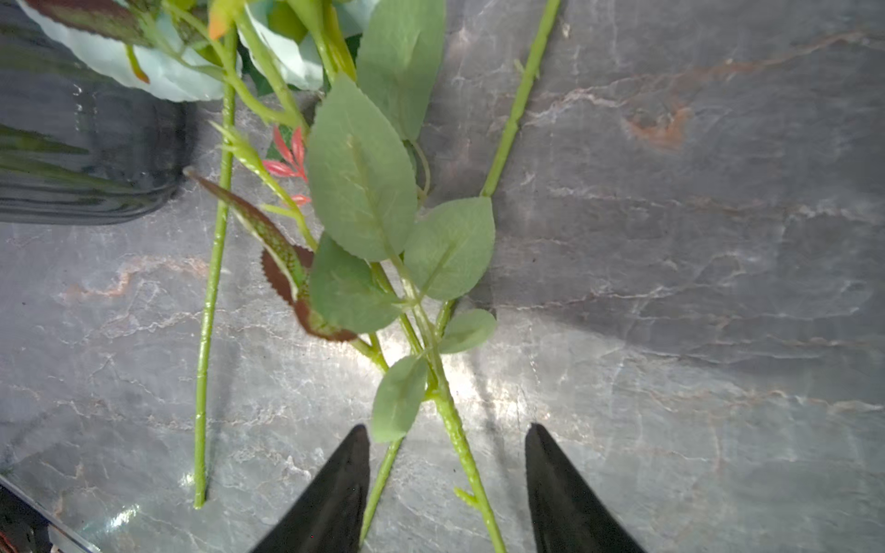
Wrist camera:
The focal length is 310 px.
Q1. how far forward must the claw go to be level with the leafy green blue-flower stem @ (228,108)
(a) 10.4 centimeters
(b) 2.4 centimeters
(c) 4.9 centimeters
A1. a

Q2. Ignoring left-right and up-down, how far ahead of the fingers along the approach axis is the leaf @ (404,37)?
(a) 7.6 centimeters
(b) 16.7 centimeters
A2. a

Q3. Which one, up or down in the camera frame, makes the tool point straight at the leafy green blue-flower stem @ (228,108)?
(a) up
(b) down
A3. a

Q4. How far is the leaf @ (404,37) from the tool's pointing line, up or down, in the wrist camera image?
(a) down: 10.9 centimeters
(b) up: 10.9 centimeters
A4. b

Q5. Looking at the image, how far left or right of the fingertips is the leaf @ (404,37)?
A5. left: 1.6 centimeters

